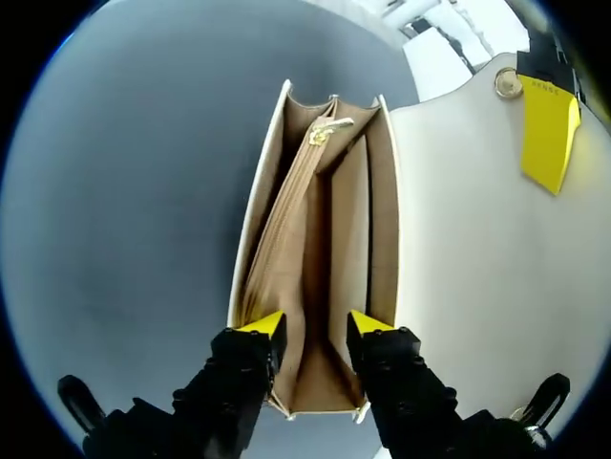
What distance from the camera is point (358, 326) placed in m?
0.092

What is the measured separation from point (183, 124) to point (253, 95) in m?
0.087

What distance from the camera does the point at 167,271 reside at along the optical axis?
0.146m

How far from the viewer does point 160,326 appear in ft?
0.451

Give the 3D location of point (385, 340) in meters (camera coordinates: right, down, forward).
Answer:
(0.030, 0.045, 0.076)

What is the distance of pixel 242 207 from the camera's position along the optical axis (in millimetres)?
183

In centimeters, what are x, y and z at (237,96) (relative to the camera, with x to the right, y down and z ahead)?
(-8.8, -15.9, 17.5)

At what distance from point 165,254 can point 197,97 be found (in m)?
0.168

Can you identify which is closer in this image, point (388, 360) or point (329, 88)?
point (388, 360)

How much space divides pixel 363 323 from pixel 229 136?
0.200m

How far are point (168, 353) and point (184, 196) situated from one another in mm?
157

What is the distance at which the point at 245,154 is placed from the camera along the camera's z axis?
0.183 meters

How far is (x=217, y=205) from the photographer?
0.560 feet

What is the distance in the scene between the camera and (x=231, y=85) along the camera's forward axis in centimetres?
17.0

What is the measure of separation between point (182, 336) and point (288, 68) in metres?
0.344

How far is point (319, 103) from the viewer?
0.225 meters

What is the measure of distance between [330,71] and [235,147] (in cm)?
20.7

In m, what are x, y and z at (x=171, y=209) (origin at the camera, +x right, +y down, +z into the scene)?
(-0.131, -0.025, 0.149)

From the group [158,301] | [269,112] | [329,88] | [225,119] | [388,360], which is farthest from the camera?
[329,88]

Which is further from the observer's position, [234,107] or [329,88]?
[329,88]

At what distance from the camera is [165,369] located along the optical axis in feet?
0.434

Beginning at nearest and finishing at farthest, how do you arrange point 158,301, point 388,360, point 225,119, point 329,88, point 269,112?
point 388,360
point 158,301
point 225,119
point 269,112
point 329,88

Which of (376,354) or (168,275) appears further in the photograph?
(168,275)
